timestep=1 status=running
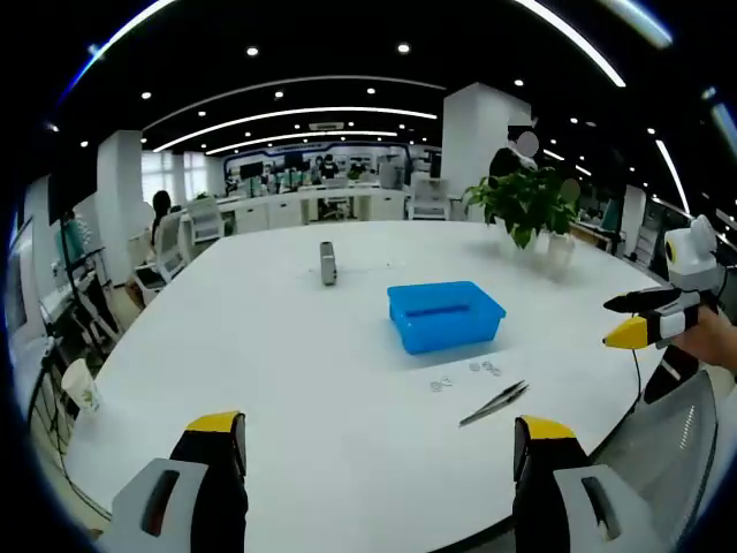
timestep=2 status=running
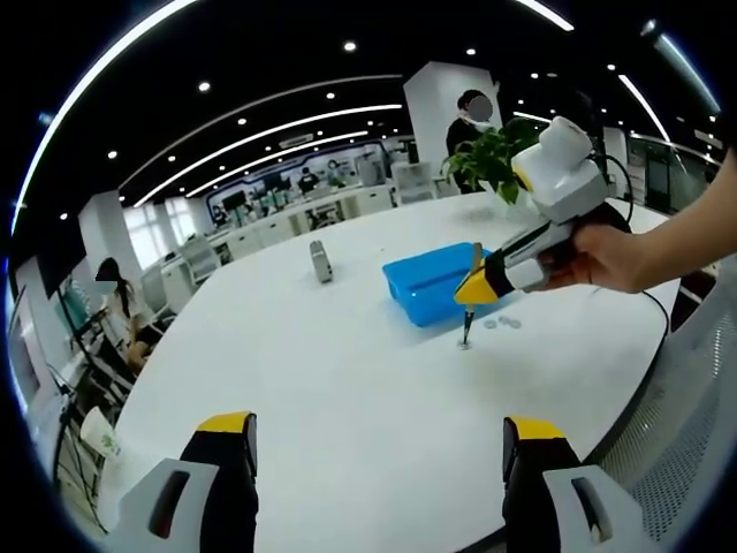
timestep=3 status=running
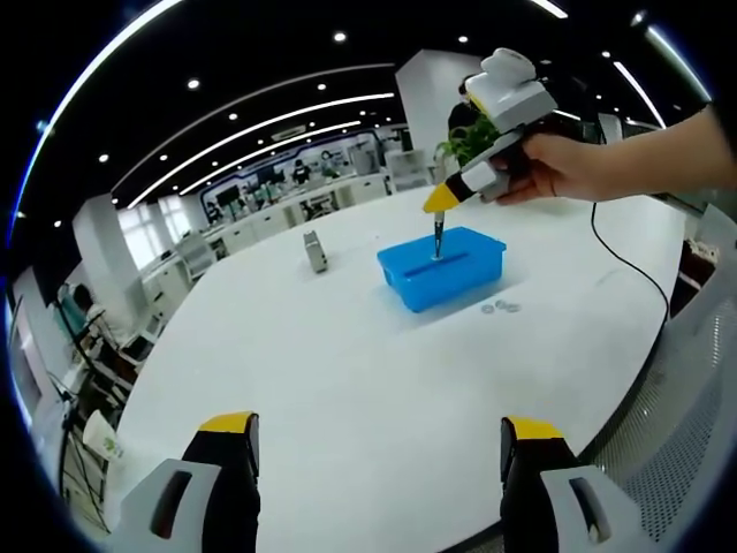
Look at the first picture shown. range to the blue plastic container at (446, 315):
43 centimetres
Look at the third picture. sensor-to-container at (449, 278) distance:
30 centimetres
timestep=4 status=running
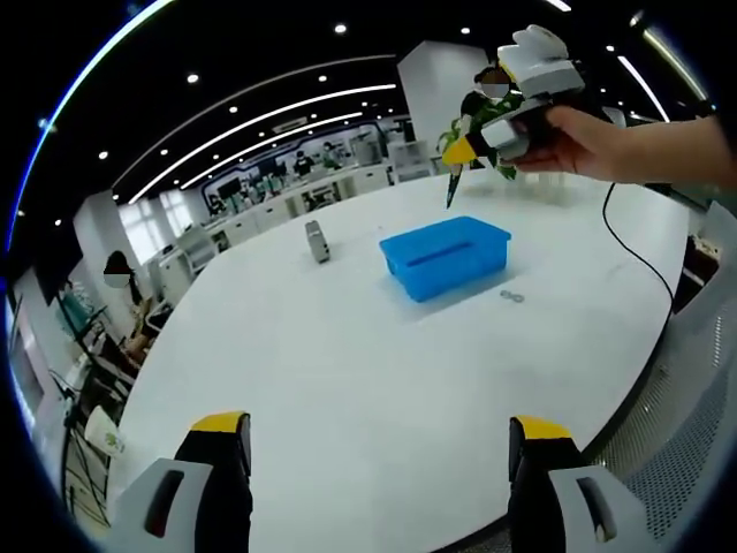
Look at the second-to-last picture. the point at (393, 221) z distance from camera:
70 centimetres
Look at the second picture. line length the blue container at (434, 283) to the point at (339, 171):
535 centimetres
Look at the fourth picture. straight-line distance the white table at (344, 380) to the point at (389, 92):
593 centimetres
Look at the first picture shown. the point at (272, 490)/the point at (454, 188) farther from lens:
the point at (454, 188)
